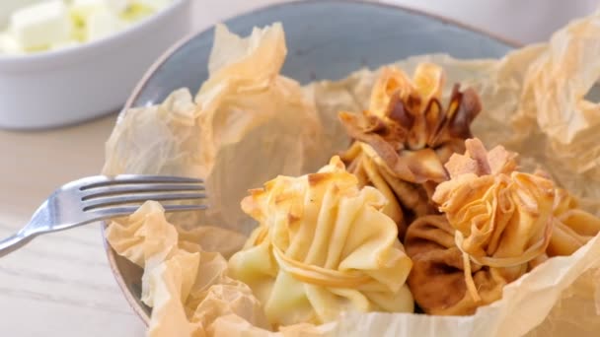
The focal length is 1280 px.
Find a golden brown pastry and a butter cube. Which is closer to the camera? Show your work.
Golden brown pastry: pixel (322, 249), depth ≈ 47.7 cm
Butter cube: pixel (103, 24), depth ≈ 63.4 cm
Depths: 47.7 < 63.4
Closer to the camera: golden brown pastry
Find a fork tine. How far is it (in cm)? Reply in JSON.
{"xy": [138, 199], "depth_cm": 50.5}
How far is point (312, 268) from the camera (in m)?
0.475
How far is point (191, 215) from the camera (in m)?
0.536
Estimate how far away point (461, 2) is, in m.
0.650
